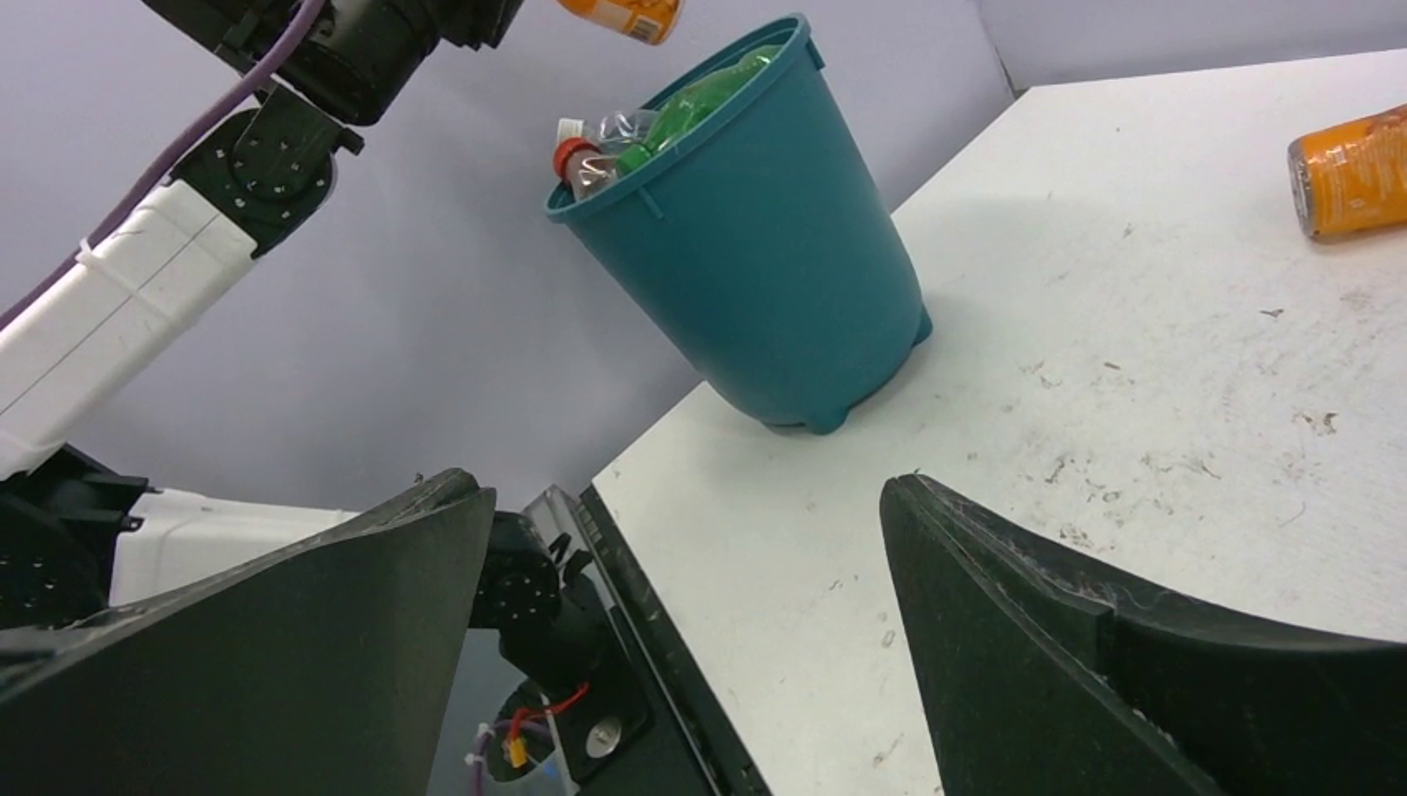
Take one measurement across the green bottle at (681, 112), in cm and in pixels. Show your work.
True span: about 13.2 cm
Edges: (617, 161), (773, 44)
Span in the image = sqrt((773 - 617)^2 + (161 - 44)^2) = 195 px
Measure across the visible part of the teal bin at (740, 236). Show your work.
True span: about 19.8 cm
Edges: (668, 336), (858, 153)
Span in the image = sqrt((858 - 668)^2 + (336 - 153)^2) = 264 px
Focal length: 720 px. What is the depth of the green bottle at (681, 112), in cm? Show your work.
Distance from the camera = focal length * true span / span in the image = 720 * 13.2 / 195 = 48.7 cm
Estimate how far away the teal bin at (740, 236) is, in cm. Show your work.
Distance from the camera = focal length * true span / span in the image = 720 * 19.8 / 264 = 54.0 cm
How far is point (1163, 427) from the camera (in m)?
0.42
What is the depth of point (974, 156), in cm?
81.8
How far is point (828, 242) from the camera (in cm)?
52.0
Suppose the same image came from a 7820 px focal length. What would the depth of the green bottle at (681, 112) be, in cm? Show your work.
Distance from the camera = focal length * true span / span in the image = 7820 * 13.2 / 195 = 529.4 cm
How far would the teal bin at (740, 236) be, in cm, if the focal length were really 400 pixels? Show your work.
Distance from the camera = focal length * true span / span in the image = 400 * 19.8 / 264 = 30.0 cm
